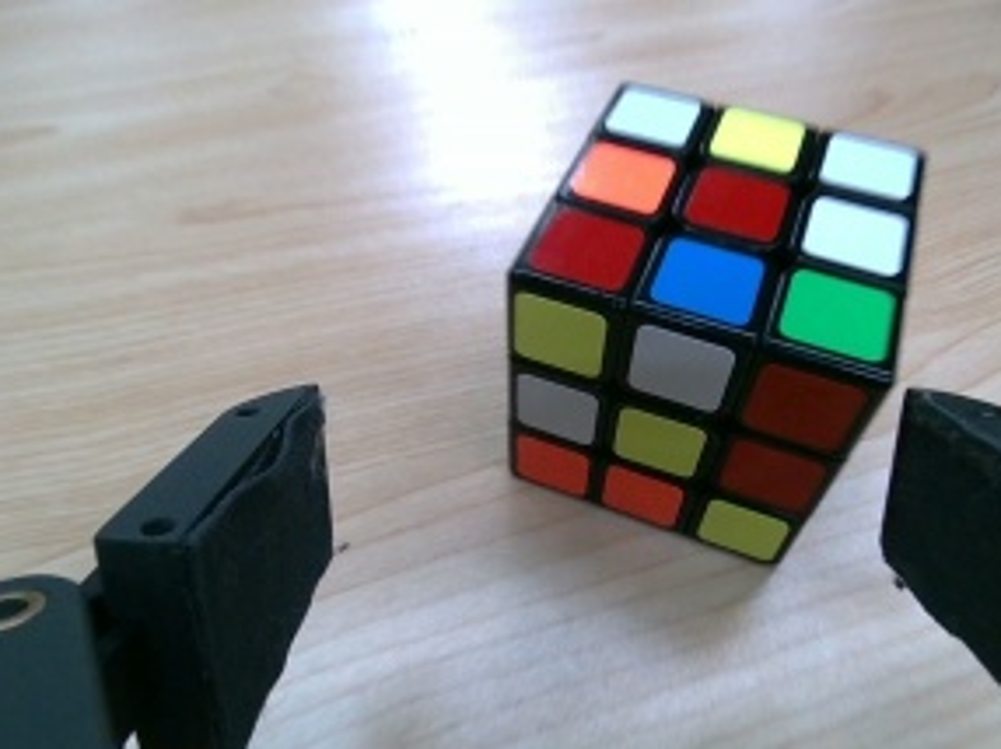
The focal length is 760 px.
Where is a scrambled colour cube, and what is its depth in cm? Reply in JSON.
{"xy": [708, 316], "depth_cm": 10.5}
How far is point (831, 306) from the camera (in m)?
0.104
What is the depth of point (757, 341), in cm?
10.3
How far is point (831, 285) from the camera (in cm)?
10.4
